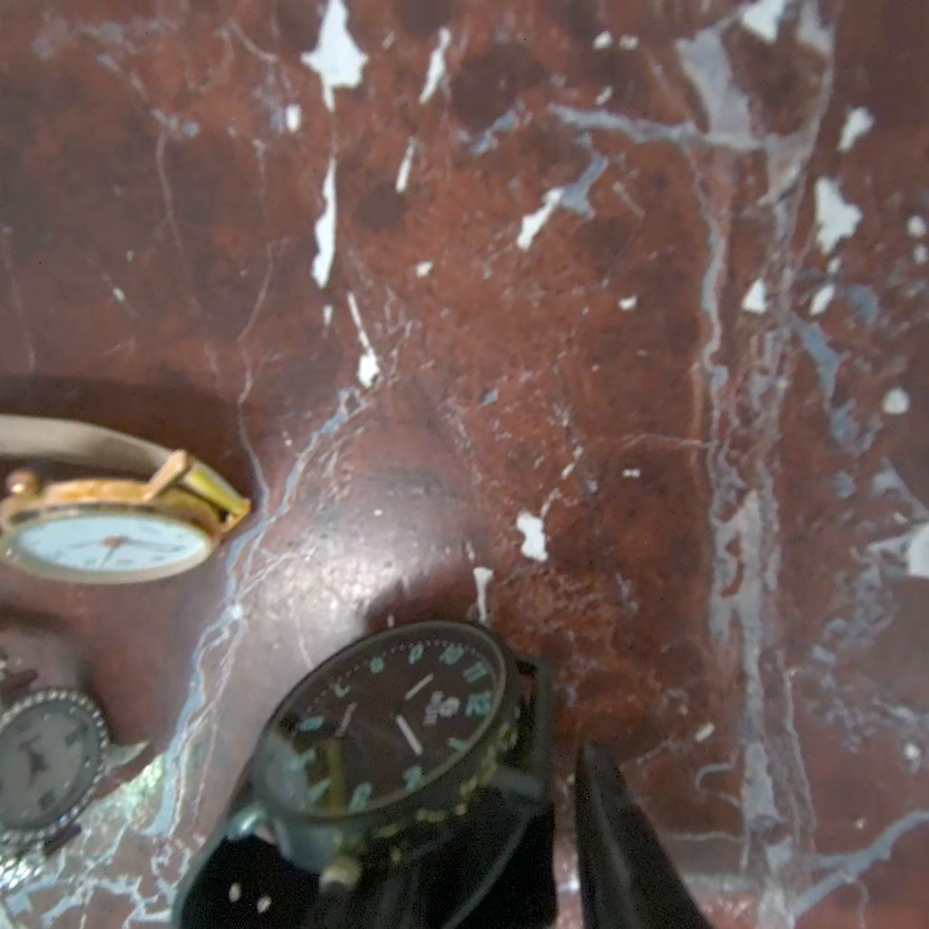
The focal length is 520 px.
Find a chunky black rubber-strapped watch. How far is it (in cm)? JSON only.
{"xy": [390, 810], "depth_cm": 6.7}
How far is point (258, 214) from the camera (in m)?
0.091
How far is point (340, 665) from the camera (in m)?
0.091
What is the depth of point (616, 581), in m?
0.095
